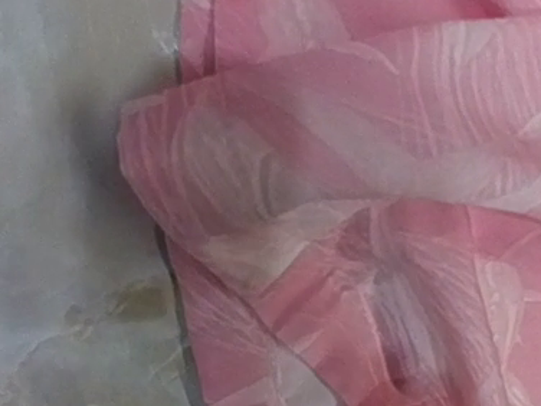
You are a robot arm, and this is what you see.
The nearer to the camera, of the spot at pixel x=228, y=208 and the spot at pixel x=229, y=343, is the spot at pixel x=228, y=208.
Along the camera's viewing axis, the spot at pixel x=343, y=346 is 13.5 cm out.
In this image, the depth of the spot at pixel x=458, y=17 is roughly 11.4 cm.
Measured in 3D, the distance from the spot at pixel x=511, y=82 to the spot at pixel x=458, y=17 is 2.3 cm.
